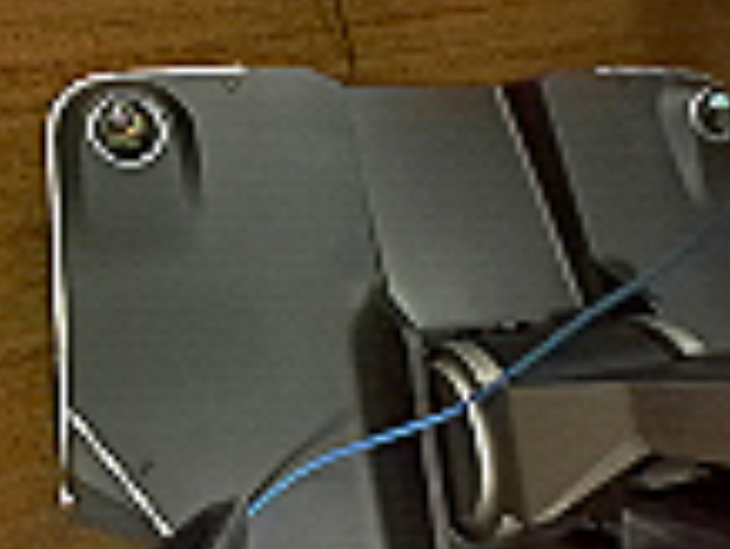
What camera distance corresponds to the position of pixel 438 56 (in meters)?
0.834

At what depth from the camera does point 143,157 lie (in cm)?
42.4

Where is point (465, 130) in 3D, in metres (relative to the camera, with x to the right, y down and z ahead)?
(0.092, -0.133, 0.566)

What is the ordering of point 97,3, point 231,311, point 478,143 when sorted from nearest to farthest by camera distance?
1. point 231,311
2. point 478,143
3. point 97,3

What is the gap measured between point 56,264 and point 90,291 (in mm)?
29

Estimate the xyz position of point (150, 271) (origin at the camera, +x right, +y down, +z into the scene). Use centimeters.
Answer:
(-14.8, -0.2, 41.3)

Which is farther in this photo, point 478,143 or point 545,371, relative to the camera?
point 478,143

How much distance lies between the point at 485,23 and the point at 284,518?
0.726 m

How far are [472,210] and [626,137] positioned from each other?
0.170 m

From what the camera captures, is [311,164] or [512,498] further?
[311,164]

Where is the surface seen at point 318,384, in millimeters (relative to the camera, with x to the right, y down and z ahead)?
(-33, 76, 418)

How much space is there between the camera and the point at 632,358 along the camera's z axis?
0.392 m

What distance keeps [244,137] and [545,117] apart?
0.911 ft

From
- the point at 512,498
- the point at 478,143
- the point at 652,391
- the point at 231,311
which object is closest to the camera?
the point at 652,391

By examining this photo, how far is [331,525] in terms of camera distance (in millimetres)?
393

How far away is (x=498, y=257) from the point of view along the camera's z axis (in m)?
0.527

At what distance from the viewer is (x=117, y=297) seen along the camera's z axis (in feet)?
1.324

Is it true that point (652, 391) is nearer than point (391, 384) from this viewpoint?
Yes

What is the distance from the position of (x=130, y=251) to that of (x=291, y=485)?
7.56 inches

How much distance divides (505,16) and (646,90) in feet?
1.095

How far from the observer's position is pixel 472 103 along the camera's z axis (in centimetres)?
57.9

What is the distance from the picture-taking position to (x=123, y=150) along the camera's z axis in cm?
42.0

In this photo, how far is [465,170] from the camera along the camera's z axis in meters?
0.549
